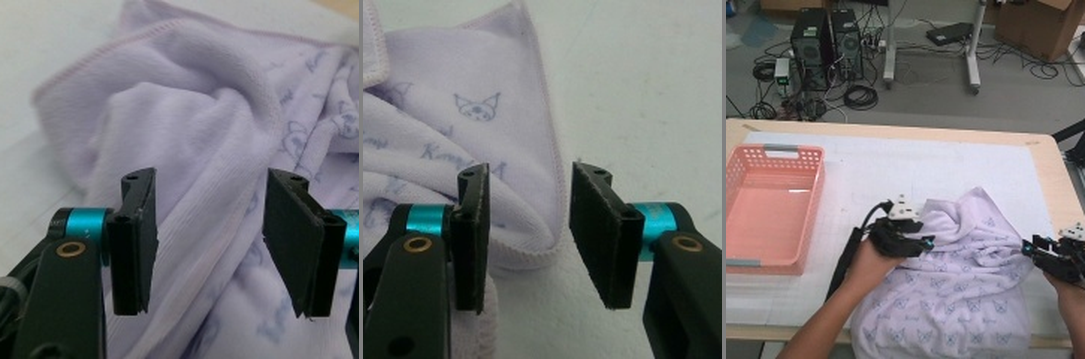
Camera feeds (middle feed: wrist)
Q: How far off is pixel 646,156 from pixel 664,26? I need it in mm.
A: 121 mm
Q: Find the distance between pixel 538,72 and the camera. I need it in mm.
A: 197 mm
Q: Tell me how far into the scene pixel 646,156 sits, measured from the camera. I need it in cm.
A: 17.1 cm
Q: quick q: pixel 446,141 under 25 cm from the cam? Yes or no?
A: yes
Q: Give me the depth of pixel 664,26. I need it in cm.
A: 23.8 cm
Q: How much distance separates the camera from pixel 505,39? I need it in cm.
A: 20.6 cm
